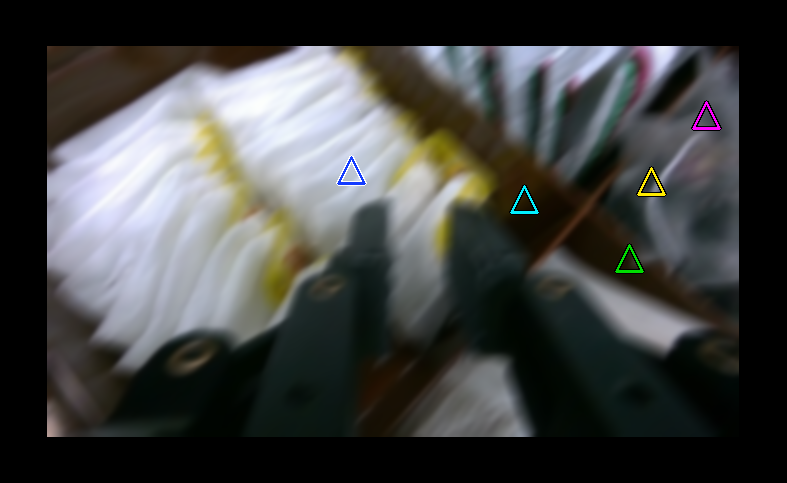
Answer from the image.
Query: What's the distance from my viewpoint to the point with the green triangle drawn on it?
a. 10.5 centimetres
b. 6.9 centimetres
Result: a.
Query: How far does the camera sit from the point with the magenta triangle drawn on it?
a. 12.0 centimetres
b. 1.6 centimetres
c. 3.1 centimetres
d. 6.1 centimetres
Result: a.
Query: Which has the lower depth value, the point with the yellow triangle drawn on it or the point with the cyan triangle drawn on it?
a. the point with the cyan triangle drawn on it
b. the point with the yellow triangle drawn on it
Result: b.
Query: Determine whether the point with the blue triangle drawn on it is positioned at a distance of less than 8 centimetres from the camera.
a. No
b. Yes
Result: a.
